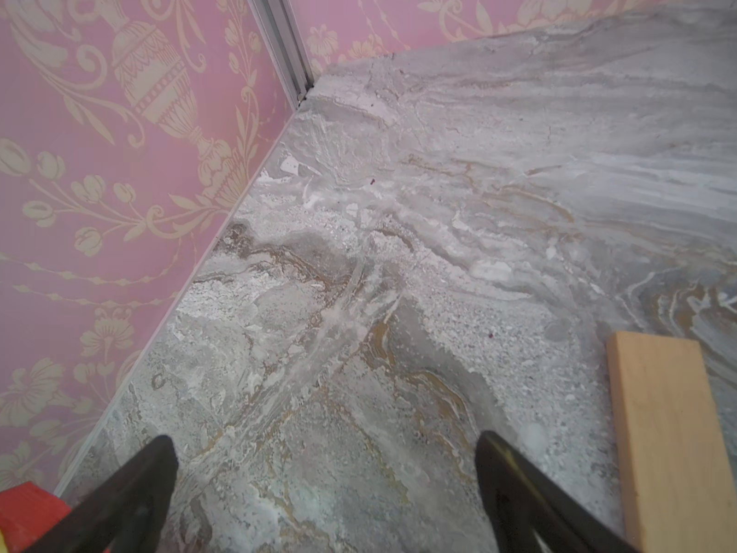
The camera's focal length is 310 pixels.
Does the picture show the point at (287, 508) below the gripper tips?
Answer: Yes.
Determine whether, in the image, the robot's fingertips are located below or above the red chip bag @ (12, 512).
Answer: In the image, the robot's fingertips are above the red chip bag @ (12, 512).
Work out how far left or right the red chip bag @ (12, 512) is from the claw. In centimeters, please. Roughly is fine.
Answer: Maybe 18 centimeters to the left.
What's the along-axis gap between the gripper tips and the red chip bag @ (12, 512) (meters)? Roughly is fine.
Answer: The red chip bag @ (12, 512) is 0.04 meters ahead.
